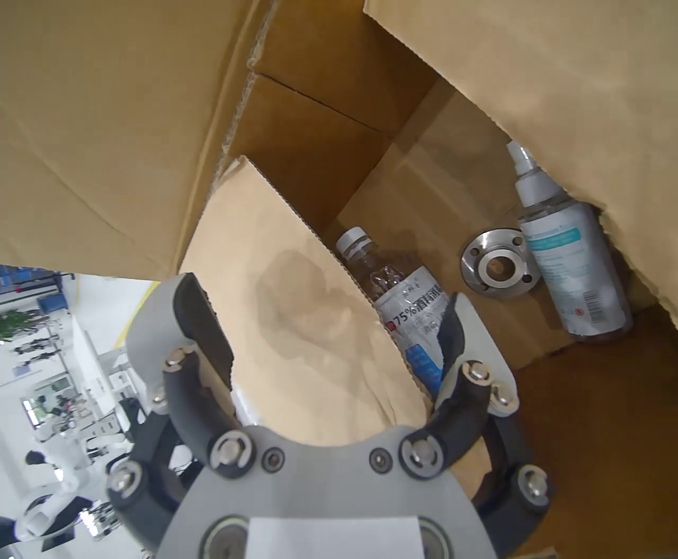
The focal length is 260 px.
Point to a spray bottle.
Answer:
[569, 259]

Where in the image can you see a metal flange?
(498,264)

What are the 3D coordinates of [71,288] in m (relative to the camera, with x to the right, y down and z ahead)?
(-4.345, 0.094, 3.998)

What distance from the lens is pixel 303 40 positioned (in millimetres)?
105

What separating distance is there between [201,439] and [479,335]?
97 millimetres

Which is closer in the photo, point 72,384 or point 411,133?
point 411,133

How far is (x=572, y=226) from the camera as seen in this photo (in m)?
0.137

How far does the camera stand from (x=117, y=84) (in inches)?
3.49

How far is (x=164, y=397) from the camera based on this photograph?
0.076 meters

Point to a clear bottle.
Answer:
(395,296)

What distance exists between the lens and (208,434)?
0.200 ft

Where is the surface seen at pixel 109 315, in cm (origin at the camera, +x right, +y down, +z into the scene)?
(-286.3, 42.5, 316.7)

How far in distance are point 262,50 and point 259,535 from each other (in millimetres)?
156

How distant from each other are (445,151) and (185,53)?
183mm

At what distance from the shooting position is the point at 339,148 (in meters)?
0.180

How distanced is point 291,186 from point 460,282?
158 mm

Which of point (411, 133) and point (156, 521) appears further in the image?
point (411, 133)

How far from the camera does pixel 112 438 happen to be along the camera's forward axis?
3.534 m

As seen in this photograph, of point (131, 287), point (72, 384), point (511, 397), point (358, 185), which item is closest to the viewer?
point (511, 397)

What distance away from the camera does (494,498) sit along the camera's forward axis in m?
0.060
